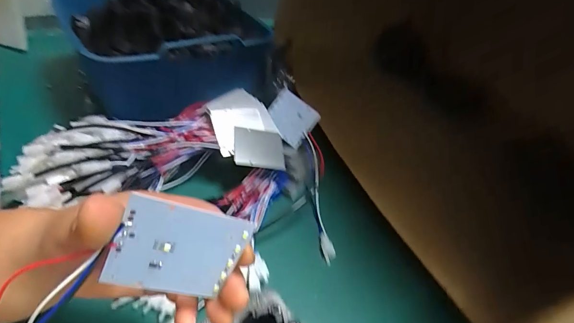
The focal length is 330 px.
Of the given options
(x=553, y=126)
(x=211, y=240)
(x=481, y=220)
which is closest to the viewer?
(x=211, y=240)

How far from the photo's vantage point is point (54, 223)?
0.764 feet

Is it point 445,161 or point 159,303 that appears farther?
point 445,161

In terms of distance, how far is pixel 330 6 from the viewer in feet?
1.750

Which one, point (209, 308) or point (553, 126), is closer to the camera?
point (209, 308)

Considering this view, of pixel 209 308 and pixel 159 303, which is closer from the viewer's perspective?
pixel 209 308

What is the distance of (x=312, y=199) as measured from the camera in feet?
1.412

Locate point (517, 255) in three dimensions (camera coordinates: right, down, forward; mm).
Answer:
(532, 217, 769)

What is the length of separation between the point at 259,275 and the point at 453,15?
74.5 cm

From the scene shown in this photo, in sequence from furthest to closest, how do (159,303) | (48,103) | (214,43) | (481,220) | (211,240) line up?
(481,220) → (48,103) → (214,43) → (159,303) → (211,240)

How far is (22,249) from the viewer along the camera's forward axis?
0.761 feet

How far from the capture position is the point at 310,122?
49.6 centimetres

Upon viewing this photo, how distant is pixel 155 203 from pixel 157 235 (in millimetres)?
21

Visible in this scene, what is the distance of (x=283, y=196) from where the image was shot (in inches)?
18.39

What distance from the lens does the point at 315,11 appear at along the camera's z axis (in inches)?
21.99

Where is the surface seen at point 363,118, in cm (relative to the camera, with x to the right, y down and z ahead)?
(16.0, -9.0, 69.3)

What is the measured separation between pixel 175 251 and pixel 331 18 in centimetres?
53.7

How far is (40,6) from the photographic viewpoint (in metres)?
0.652

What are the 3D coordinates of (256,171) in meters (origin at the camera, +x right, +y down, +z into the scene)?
(-0.041, 0.014, 0.449)

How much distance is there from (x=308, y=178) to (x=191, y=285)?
0.301 m

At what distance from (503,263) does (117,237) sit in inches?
33.41

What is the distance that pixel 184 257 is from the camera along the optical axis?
0.192m
